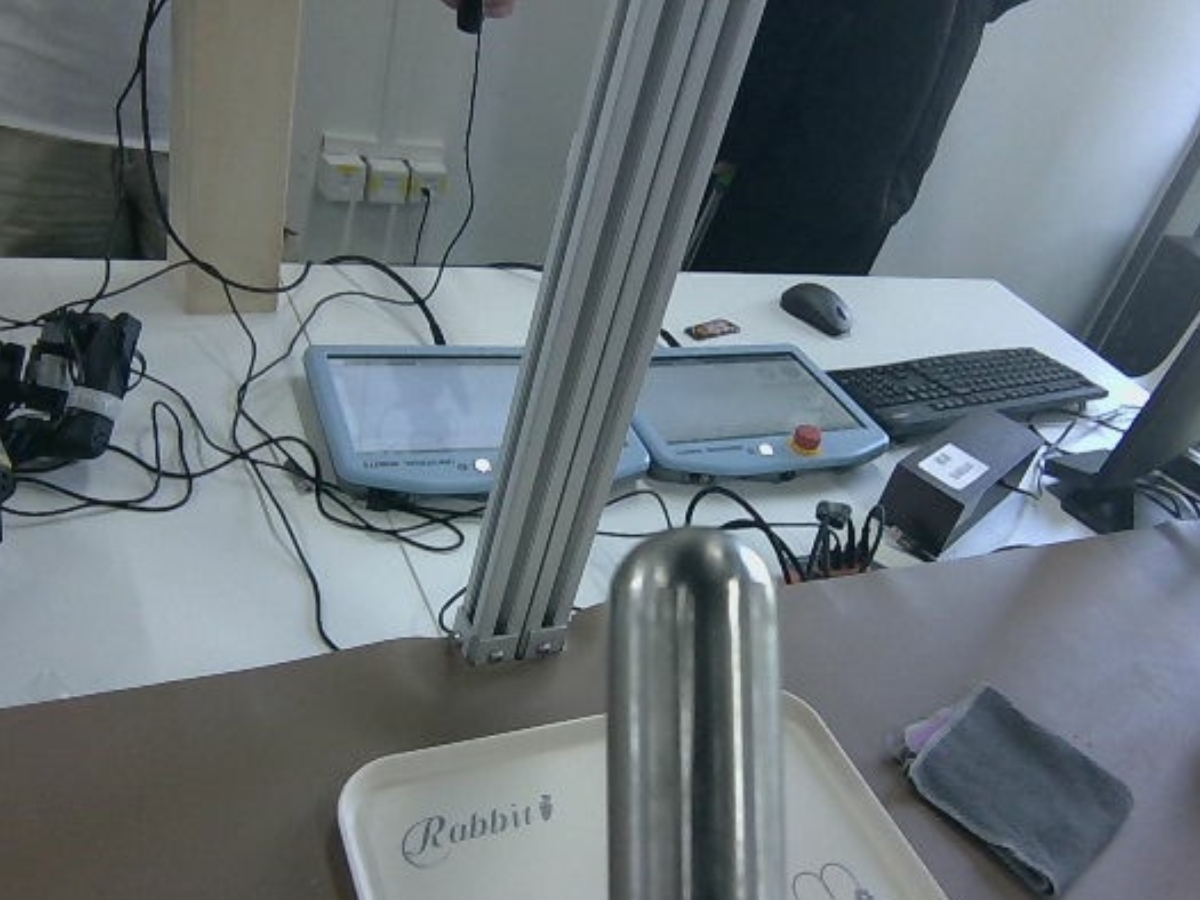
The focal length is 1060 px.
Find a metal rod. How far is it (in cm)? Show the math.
Pixel: (696, 766)
Endpoints: (608, 778), (779, 775)
Size in the image = √((779 − 608)² + (778 − 775)²) = 171 px
True size ≈ 2.1 cm
Distance from the camera = focal length × true size / size in the image = 1060 × 2.1 / 171 = 13.0 cm
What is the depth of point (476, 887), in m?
0.538
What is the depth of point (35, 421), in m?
0.807
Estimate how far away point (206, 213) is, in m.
1.045
